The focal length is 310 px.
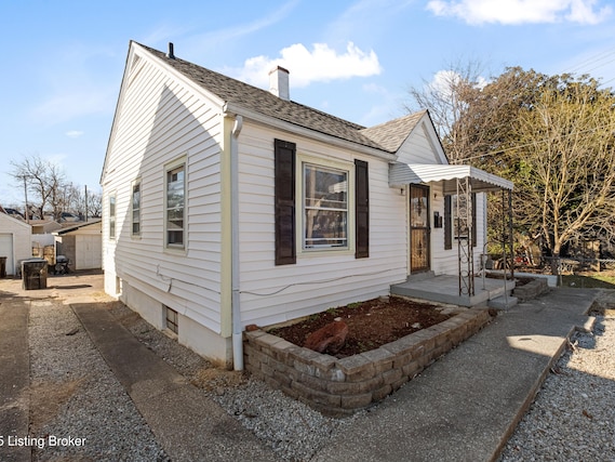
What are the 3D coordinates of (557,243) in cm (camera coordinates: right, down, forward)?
(1058, 54, 1299)

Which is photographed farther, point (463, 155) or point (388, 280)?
point (463, 155)

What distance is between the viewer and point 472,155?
60.2 feet

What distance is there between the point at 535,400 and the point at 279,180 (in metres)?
4.15

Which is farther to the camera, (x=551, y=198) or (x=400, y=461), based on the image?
(x=551, y=198)

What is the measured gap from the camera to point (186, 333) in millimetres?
5367

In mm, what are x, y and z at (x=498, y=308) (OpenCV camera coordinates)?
(3812, 1548, 6119)

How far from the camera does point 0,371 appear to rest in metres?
4.50

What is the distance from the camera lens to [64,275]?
1598 centimetres

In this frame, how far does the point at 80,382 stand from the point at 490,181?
7717mm

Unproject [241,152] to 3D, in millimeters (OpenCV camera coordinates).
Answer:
(-922, -1106, 4332)

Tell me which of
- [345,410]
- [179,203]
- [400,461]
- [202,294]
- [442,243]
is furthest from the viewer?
[442,243]

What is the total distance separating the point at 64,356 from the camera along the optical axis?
519cm

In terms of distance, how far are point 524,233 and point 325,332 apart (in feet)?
50.4

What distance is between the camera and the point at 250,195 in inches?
173

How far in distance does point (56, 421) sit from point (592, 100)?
21.1 metres

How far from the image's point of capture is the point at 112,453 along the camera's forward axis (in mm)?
2780

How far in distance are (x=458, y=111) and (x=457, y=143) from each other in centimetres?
198

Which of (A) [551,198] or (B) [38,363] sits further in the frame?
(A) [551,198]

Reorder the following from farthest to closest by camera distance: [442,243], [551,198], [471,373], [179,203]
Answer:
1. [551,198]
2. [442,243]
3. [179,203]
4. [471,373]

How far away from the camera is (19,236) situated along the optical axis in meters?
16.5

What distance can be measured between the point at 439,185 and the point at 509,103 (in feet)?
47.3

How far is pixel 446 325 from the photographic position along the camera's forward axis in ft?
14.6
